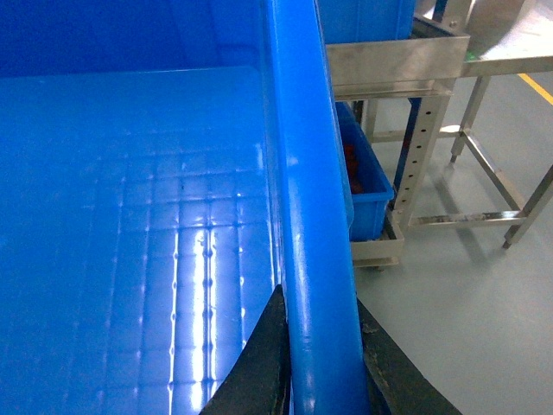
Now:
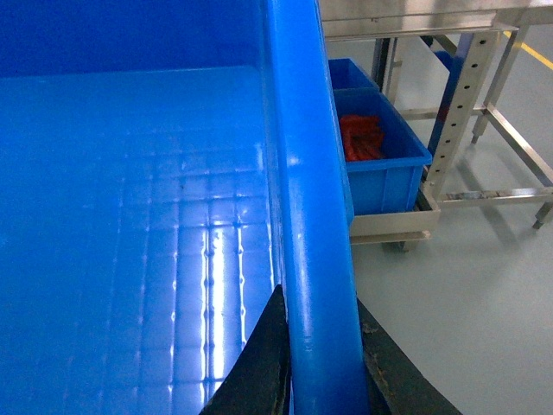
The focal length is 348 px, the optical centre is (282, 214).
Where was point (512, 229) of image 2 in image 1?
[483, 249]
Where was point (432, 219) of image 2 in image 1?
[397, 246]
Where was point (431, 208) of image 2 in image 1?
[396, 237]
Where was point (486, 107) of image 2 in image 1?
[462, 130]
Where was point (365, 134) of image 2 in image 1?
hidden
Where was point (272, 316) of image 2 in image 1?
on the gripper
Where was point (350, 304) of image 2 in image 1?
on the gripper
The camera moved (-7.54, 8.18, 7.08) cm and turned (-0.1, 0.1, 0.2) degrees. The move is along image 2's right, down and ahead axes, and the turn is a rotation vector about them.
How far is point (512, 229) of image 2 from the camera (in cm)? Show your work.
Match in image 1: (483, 249)
Lens distortion: small
With the camera's turn undone = (483, 249) rotated by (0.1, -0.1, -0.2) degrees = (482, 248)
Disparity in x = 482 − 512 = -30 px
Pixels from centre = 482 − 282 = 200 px
Depth = (focal length × move right − pixels from centre × move ahead) ÷ disparity = (348 × (-7.54) − 200 × 7.08) ÷ (-30) = (-2623.92 − 1416) ÷ (-30) = -4039.92 ÷ (-30) = 134.7 cm
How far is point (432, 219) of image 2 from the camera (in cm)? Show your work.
Match in image 1: (397, 246)
Lens distortion: small
With the camera's turn undone = (397, 246) rotated by (0.1, -0.1, -0.2) degrees = (396, 245)
Disparity in x = 396 − 432 = -36 px
Pixels from centre = 396 − 282 = 114 px
Depth = (focal length × move right − pixels from centre × move ahead) ÷ disparity = (348 × (-7.54) − 114 × 7.08) ÷ (-36) = (-2623.92 − 807.12) ÷ (-36) = -3431.04 ÷ (-36) = 95.3 cm
